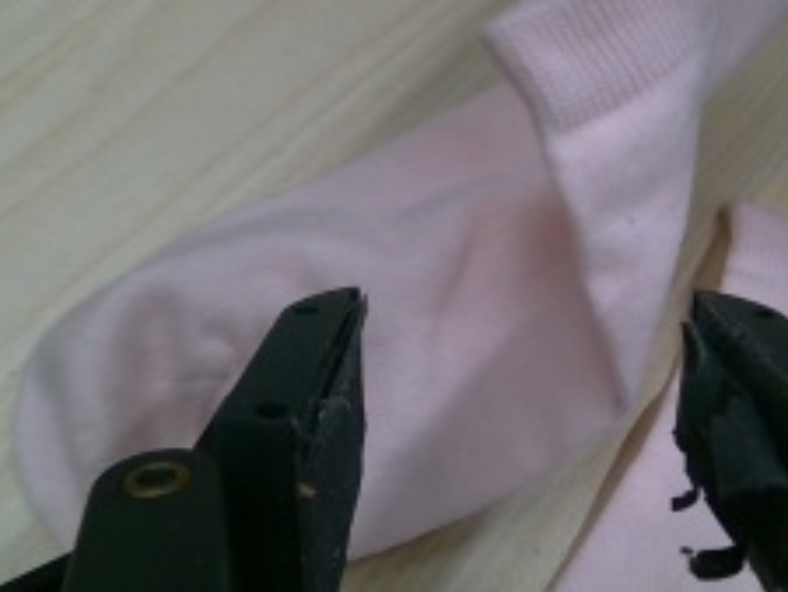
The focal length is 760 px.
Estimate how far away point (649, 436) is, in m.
0.150
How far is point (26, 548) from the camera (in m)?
0.125
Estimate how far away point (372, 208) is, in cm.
15.7
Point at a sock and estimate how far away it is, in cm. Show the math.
Location: (502, 225)
Edges: (397, 142), (610, 433)
Apparent size = √((610 - 397)² + (433 - 142)²) = 361 px
Physical size ≈ 7.7 cm
Distance = focal length × physical size / apparent size = 760 × 7.7 / 361 = 16.2 cm
